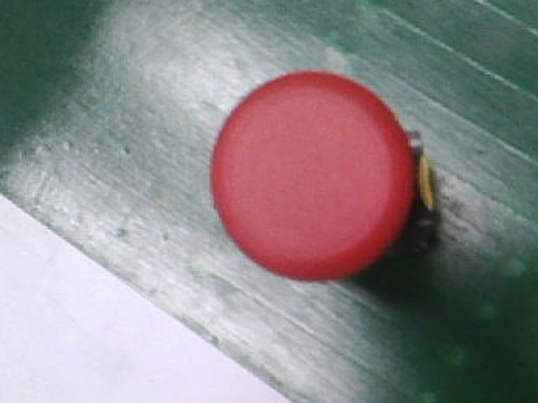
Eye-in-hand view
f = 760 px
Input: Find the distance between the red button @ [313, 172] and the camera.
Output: 12.1 centimetres
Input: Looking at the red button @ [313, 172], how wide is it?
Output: 3.3 centimetres
